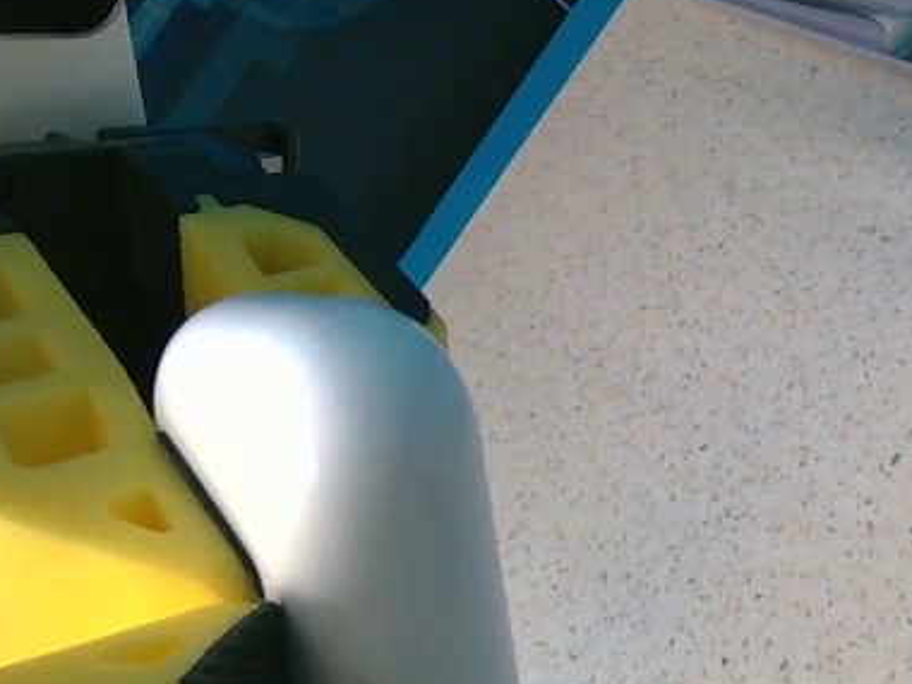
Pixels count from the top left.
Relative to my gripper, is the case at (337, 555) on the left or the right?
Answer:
left
